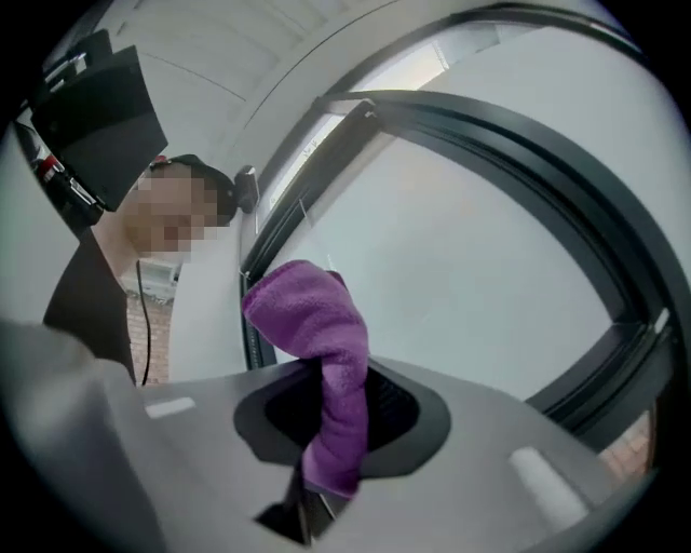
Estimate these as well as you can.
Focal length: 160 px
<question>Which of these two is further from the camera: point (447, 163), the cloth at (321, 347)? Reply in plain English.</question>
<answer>Point (447, 163) is more distant.</answer>
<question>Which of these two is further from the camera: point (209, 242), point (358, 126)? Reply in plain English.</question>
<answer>Point (209, 242) is more distant.</answer>
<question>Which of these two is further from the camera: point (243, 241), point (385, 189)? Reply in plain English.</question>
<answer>Point (243, 241) is more distant.</answer>
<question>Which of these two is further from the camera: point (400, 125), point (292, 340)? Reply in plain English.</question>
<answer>Point (400, 125) is more distant.</answer>
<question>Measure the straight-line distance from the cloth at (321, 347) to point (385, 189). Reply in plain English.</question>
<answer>They're about 445 millimetres apart.</answer>
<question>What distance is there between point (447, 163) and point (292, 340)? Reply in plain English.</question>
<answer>Close to 470 millimetres.</answer>
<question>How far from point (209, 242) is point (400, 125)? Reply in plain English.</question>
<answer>Close to 1077 millimetres.</answer>
